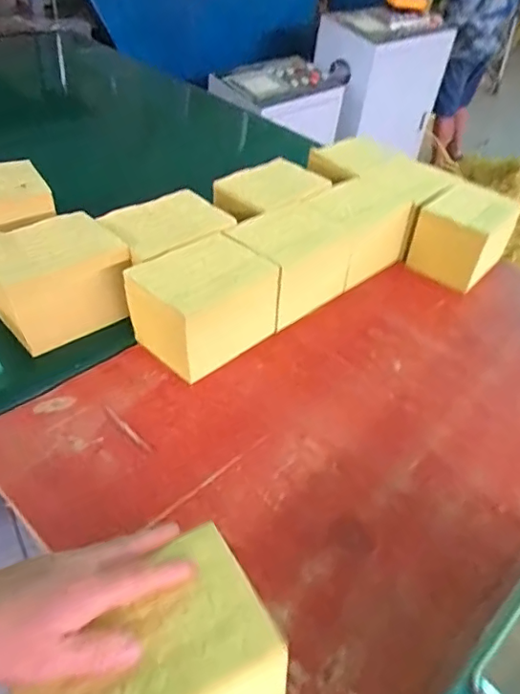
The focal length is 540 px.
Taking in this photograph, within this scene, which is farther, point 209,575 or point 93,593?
point 209,575

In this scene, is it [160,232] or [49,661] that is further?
[160,232]

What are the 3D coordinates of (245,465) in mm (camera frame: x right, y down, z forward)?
(-17, 132, 602)

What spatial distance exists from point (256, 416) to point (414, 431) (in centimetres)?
19.6

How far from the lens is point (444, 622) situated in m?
0.494

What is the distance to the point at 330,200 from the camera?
870 mm

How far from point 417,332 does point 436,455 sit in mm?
234

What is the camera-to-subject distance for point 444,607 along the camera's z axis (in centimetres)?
50.4

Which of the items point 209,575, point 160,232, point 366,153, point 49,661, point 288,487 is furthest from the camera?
point 366,153

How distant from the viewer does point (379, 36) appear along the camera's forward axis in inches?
91.29

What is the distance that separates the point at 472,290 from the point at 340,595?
1.924 ft

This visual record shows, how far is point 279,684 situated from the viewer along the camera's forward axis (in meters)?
0.369

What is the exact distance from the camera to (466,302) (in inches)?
34.71

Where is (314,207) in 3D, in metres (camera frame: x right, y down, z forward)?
(0.086, -0.218, 0.845)

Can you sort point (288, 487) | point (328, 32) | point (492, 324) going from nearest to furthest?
point (288, 487), point (492, 324), point (328, 32)

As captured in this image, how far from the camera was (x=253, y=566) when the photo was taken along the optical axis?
0.513m

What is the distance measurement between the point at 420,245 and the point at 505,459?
16.10 inches

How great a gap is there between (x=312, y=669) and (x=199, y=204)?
0.603 metres

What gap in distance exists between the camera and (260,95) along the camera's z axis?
2114 millimetres

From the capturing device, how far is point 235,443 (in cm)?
62.4

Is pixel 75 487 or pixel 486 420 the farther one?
pixel 486 420

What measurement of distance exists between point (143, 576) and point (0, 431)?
32.4cm

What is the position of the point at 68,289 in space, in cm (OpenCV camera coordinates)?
(-24.5, -7.4, 68.8)
